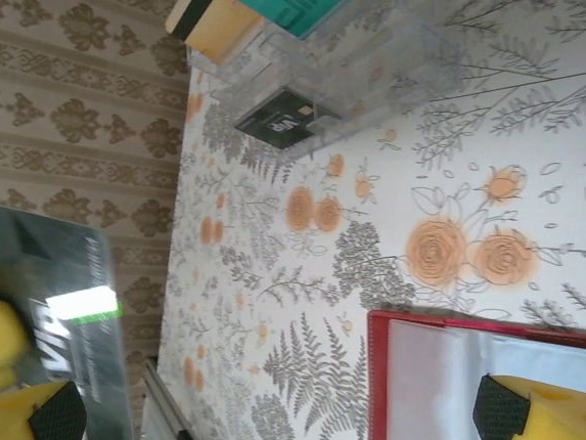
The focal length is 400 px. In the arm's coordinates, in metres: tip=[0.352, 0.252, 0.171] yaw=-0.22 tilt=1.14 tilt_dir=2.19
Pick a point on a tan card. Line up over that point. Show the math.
Tan card: pixel (217, 26)
Going straight down, the gripper lands at: (571, 361)
Gap right in the image ≈ -0.166 m
Gap up in the image ≈ 0.250 m
Image right, in the arm's axes = (cos(yaw), sin(yaw)) = (cos(-0.22), sin(-0.22)) = (0.976, -0.218)
Image up, in the arm's axes = (-sin(yaw), cos(yaw)) = (0.218, 0.976)
Move = gap right * image right + gap up * image up = -0.166 * (0.976, -0.218) + 0.250 * (0.218, 0.976) = (-0.108, 0.280) m
Goal = tip + move = (0.352, 0.252) + (-0.108, 0.280) = (0.244, 0.532) m
Length of the move = sqrt((-0.108)^2 + 0.280^2) = 0.300 m
Lined up already (within 0.02 m)? 0.300 >= 0.02, so no
